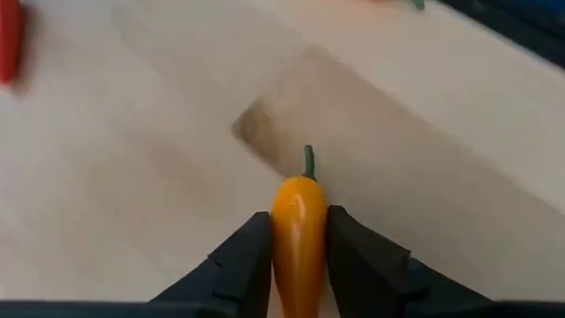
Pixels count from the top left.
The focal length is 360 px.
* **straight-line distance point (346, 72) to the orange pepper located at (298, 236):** 6.1 cm
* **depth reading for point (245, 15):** 13.6 cm
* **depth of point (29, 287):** 10.8 cm
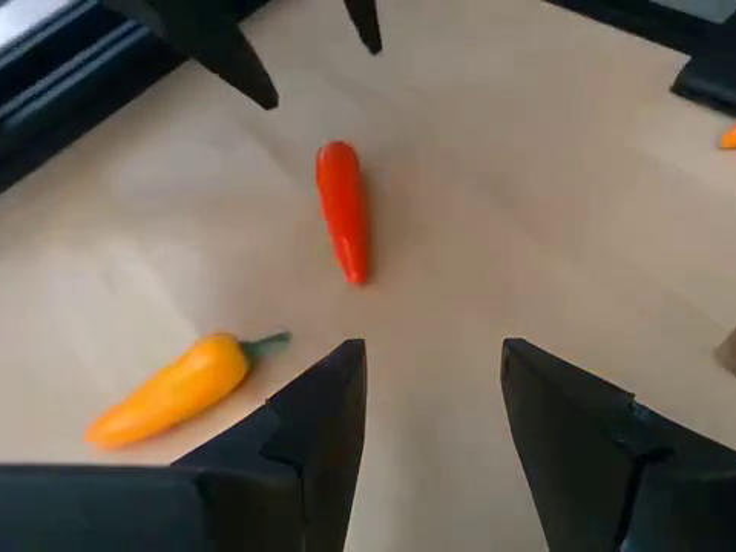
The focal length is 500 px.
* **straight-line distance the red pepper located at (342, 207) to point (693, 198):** 10.5 cm
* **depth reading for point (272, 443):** 6.2 cm
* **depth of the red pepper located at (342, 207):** 15.9 cm
